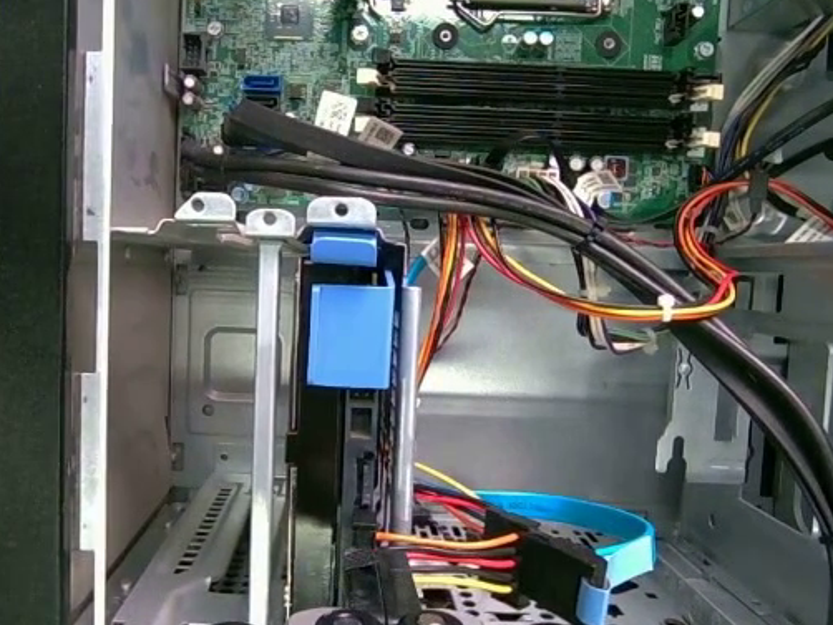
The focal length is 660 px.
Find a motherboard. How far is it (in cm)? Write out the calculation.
Location: (448, 35)
Edge pixels: (180, 65), (716, 65)
Size in the image = 716 − 180 = 536 px
Real size ≈ 24.7 cm
Distance from the camera = focal length × real size ÷ size in the image = 660 × 24.7 ÷ 536 = 30.4 cm
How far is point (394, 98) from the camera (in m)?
0.302
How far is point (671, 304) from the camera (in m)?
0.223
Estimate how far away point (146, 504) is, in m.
0.271
